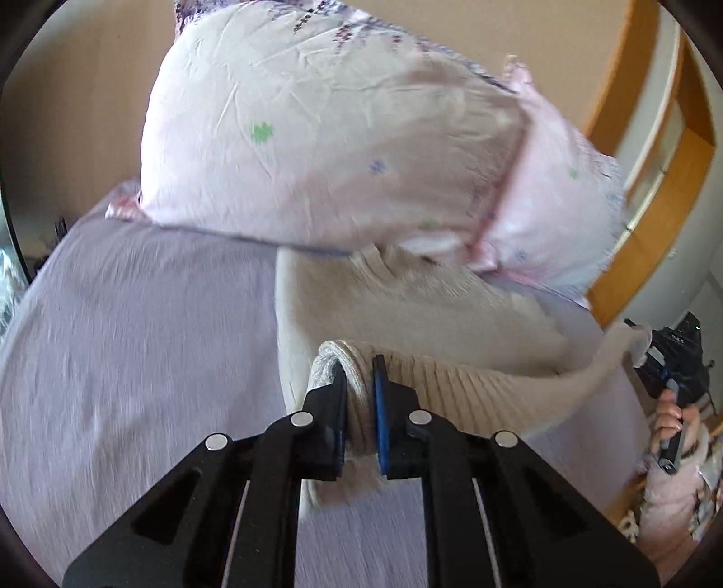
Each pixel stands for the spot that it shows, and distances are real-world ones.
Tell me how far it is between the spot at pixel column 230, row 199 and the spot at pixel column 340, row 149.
13.5 cm
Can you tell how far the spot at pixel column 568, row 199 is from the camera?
39.0 cm
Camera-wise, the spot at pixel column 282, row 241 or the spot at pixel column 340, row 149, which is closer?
The spot at pixel column 340, row 149
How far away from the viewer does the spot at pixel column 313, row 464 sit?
6.6 cm
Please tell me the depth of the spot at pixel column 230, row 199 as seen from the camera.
27.8 cm
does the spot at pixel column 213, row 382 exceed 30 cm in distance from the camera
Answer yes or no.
No
